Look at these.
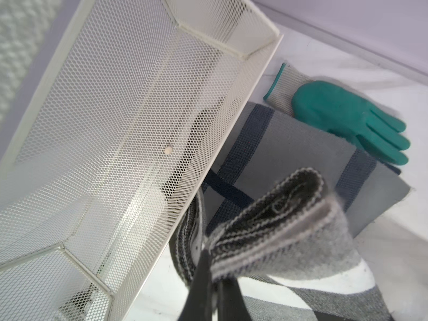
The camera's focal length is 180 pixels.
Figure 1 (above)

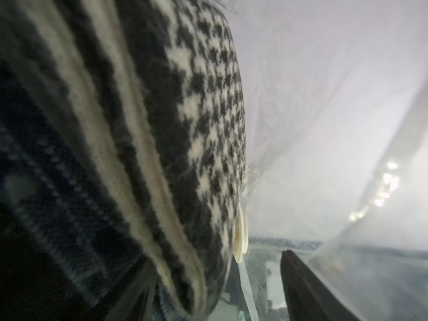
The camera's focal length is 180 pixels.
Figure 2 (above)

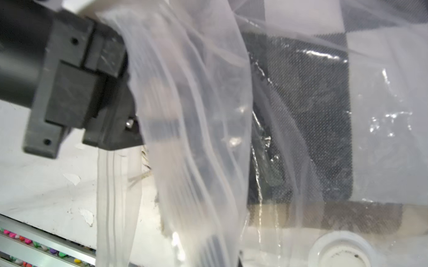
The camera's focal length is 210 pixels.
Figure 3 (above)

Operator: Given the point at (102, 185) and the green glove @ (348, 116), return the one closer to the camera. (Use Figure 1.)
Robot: The point at (102, 185)
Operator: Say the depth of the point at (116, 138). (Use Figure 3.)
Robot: 0.128 m
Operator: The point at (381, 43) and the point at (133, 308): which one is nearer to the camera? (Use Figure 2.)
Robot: The point at (133, 308)
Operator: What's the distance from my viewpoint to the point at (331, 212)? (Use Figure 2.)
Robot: 0.584 m
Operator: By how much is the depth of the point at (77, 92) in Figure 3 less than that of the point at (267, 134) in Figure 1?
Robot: 0.151 m
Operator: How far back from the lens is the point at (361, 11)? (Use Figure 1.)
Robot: 0.265 m
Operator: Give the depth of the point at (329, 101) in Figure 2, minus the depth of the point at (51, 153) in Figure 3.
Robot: 0.340 m
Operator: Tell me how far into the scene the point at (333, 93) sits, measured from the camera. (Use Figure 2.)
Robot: 0.433 m
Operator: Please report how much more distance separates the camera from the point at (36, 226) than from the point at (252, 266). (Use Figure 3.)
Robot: 0.057 m
